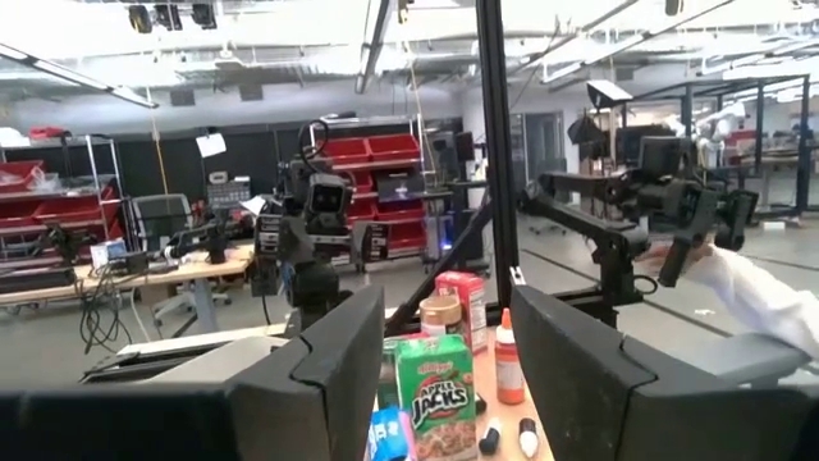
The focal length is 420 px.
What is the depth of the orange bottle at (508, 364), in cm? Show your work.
True size ~ 12.0 cm
Endpoints: (506, 309), (511, 403)
Size in the image = sqrt((511 - 506)**2 + (403 - 309)**2) = 94 px
Depth = focal length * true size / size in the image = 420 * 12.0 / 94 = 53.6 cm
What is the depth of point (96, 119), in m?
4.179
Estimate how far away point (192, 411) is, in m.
0.035
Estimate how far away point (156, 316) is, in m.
3.364
